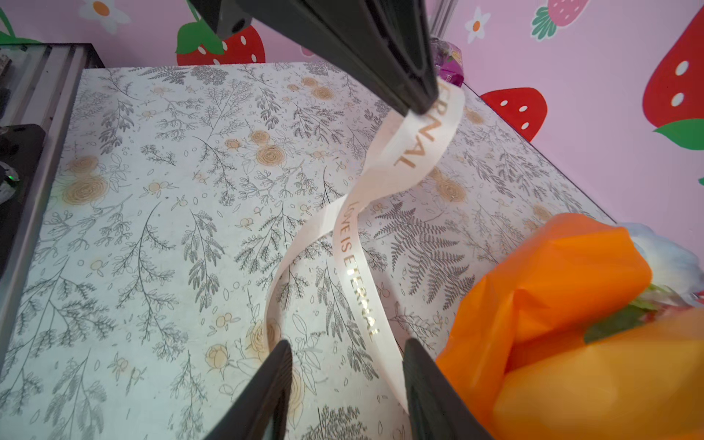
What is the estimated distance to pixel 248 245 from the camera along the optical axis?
26.6 cm

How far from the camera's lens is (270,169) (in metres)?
0.332

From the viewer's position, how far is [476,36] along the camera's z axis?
0.565 metres

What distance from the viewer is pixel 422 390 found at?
7.3cm

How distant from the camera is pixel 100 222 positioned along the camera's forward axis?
0.253 metres

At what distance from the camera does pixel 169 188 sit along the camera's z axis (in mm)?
289

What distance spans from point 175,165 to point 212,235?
4.56 inches

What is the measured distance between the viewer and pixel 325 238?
286 mm

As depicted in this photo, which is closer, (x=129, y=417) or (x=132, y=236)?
(x=129, y=417)

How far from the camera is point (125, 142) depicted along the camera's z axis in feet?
1.041

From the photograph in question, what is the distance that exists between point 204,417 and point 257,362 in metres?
0.046

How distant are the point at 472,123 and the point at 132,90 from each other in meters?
0.579

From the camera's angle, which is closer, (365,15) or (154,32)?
(365,15)

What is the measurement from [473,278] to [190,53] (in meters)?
0.614

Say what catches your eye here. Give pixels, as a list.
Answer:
- ribbon (354, 274)

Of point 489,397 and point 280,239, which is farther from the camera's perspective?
point 280,239

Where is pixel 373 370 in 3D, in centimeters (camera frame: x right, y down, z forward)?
(2.2, 12.9, 21.8)

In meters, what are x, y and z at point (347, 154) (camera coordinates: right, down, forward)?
(-0.001, -0.085, 0.373)
